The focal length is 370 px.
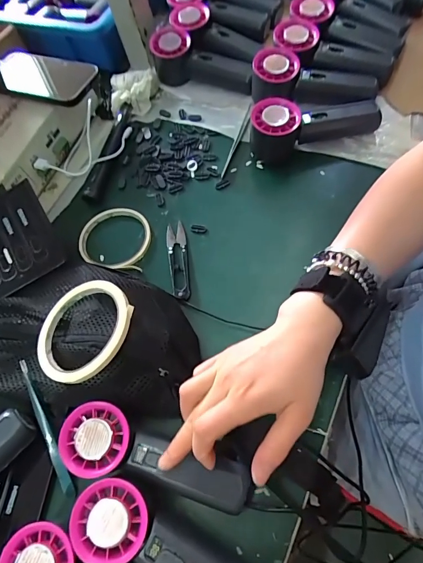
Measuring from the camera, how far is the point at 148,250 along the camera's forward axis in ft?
1.43

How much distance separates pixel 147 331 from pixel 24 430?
146mm

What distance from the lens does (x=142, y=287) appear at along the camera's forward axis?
382 millimetres

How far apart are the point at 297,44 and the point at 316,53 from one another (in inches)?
1.08

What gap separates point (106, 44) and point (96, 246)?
333 mm

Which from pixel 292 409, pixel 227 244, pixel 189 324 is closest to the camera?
pixel 292 409

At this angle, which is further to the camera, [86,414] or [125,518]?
[86,414]

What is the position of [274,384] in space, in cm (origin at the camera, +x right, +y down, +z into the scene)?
(4.6, 7.6, 27.0)

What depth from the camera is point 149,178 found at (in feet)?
1.57

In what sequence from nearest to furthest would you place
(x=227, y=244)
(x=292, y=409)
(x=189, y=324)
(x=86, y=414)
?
1. (x=292, y=409)
2. (x=86, y=414)
3. (x=189, y=324)
4. (x=227, y=244)

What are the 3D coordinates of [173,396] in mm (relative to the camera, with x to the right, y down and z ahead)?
(-35, 104, 334)

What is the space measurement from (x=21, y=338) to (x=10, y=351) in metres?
0.01

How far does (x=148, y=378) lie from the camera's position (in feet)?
1.07

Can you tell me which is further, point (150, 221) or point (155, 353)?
point (150, 221)

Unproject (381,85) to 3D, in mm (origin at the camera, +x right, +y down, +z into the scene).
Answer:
(225, -260, 488)

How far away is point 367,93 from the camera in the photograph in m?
0.47

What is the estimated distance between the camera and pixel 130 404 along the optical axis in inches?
13.10

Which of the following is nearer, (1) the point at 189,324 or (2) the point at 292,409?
(2) the point at 292,409

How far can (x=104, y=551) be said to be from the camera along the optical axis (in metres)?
0.27

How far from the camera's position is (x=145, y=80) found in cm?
51.5

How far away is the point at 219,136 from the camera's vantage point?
49.8cm

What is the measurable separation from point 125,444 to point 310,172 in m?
0.37

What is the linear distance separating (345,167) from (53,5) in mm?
577
